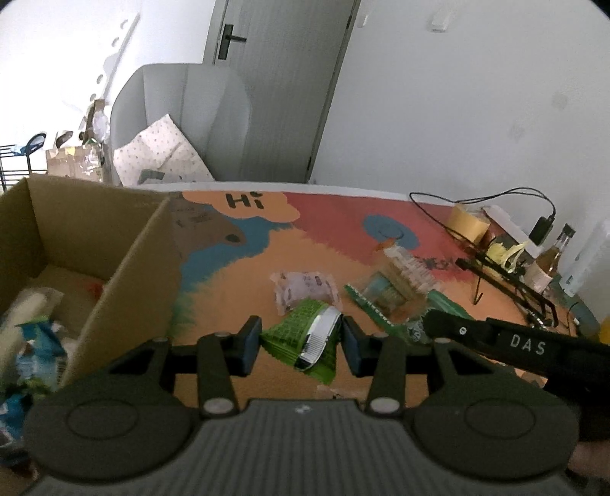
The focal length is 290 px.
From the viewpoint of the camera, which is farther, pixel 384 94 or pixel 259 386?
pixel 384 94

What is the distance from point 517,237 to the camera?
0.575 meters

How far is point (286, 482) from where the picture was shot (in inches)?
1.46

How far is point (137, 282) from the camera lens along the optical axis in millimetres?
133

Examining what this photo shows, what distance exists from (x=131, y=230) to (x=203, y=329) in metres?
0.099

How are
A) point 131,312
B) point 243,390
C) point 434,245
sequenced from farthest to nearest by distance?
point 434,245 → point 243,390 → point 131,312

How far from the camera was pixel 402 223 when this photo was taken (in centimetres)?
46.3

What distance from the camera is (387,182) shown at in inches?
51.02

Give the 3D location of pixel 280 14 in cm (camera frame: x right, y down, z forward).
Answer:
(-13.1, -145.9, 125.7)

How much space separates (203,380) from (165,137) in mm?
907

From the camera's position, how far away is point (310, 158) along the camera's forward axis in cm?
201.0

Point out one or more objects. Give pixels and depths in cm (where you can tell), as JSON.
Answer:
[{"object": "light green snack packet", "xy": [297, 335], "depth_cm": 13.0}, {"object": "open cardboard box", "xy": [95, 244], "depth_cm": 19.0}, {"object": "flat green packet", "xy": [411, 330]}, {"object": "desk", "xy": [236, 282], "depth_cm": 27.1}, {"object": "pale lilac wrapped snack", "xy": [305, 286], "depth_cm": 25.1}]

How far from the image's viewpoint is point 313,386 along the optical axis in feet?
0.664

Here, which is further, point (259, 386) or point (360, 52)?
point (360, 52)

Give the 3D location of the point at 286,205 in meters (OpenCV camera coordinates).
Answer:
(-0.022, -0.072, 0.412)

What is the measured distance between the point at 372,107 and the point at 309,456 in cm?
159.3

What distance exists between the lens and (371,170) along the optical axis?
1.413m

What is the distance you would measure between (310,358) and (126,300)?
95 mm
